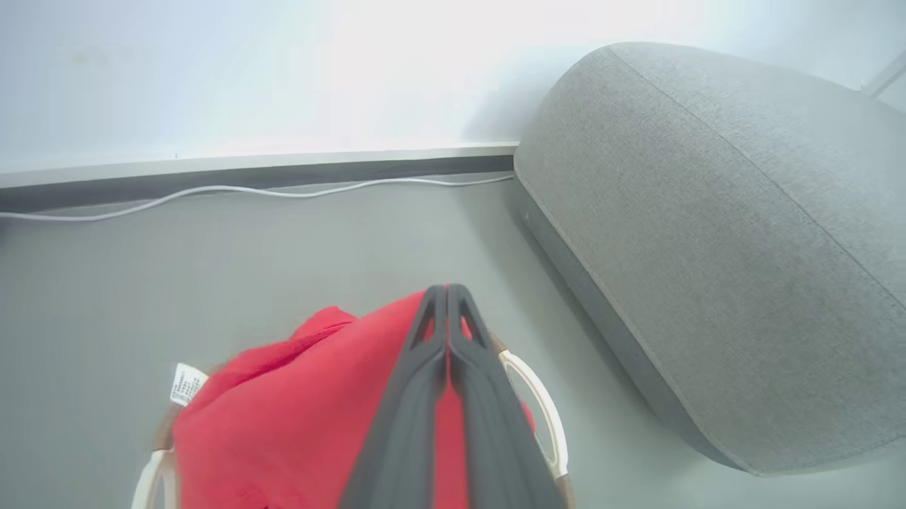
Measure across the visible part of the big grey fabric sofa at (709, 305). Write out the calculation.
True span ≈ 52.0 cm
Edge pixels: (709, 52), (709, 457)
Apparent span = 457 - 52 = 405 px
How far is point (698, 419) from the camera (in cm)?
38.3
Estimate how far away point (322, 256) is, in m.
0.533
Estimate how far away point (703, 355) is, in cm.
36.9
